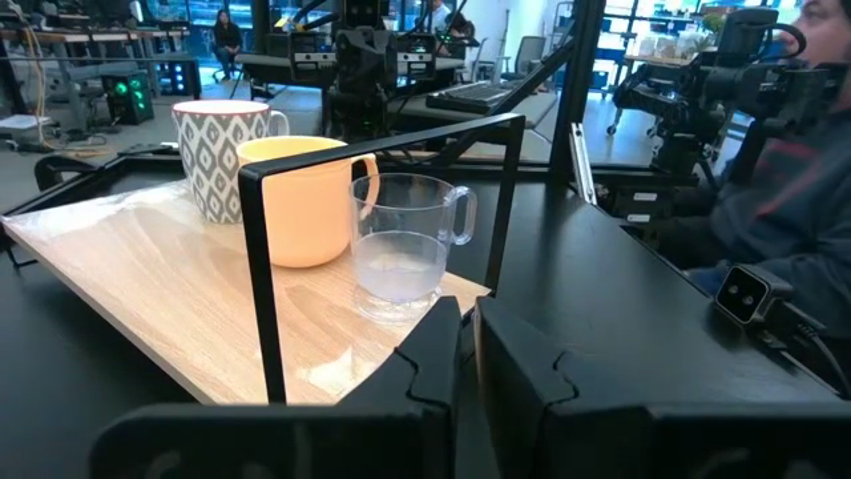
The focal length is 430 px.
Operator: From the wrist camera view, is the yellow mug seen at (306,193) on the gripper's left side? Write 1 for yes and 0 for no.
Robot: 1
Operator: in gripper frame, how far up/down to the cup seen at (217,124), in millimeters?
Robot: 26 up
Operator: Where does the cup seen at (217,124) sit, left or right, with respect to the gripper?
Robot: left
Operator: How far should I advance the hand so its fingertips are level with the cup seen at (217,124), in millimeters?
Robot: 289
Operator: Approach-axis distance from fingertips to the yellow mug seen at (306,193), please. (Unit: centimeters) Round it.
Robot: 21
